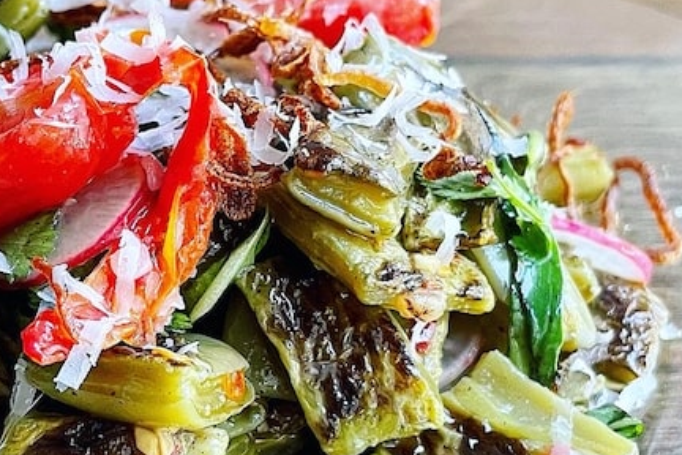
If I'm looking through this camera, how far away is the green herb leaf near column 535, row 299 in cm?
38.2

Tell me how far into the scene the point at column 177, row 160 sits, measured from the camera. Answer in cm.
36.0

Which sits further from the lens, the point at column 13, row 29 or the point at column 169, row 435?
point at column 13, row 29

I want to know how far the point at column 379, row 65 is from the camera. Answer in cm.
38.5

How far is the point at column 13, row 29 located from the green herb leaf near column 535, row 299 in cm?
10.5

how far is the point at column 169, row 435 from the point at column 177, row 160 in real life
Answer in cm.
4.2

